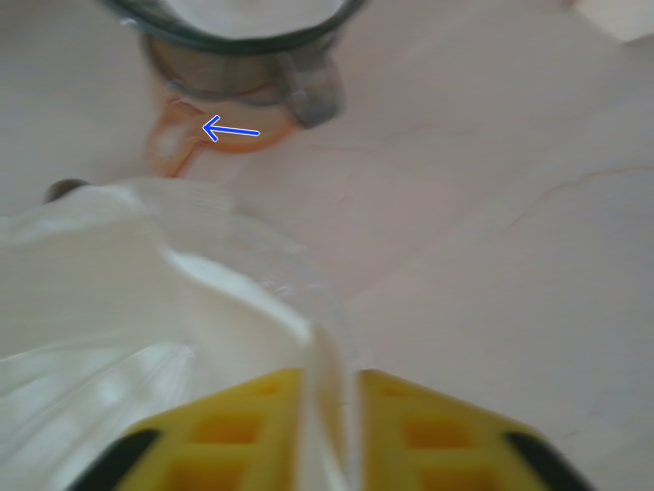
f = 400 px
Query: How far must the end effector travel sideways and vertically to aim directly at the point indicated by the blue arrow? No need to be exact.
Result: That's 76 millimeters to the left and 27 millimeters up.
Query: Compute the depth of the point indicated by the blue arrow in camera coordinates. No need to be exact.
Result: Estimated at 246 millimeters.
